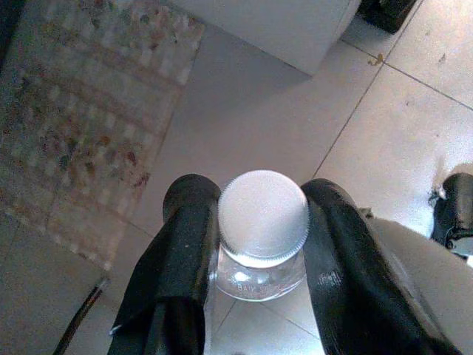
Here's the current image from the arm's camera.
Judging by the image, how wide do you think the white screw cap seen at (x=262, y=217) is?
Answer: 2.7 centimeters
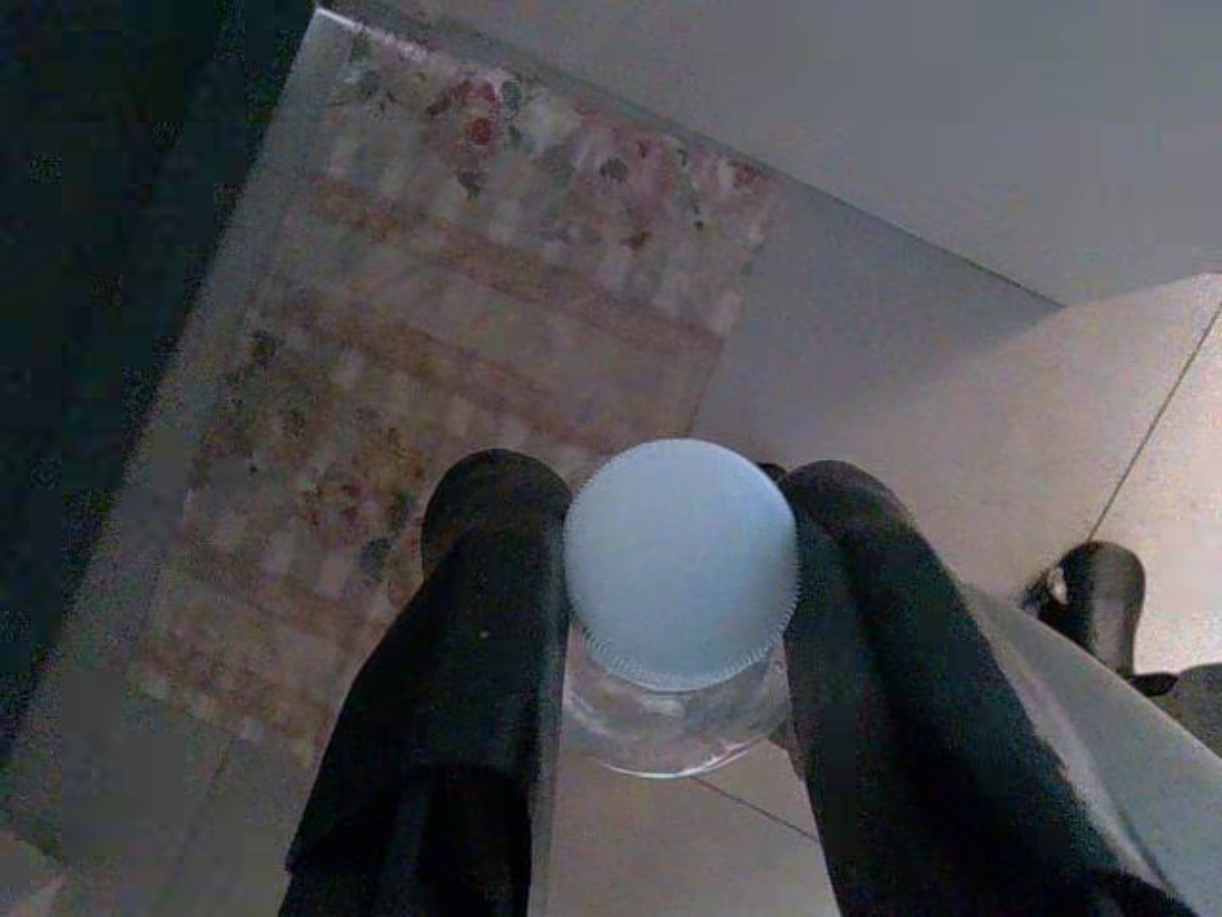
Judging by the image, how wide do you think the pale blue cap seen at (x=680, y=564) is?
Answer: 2.6 centimeters
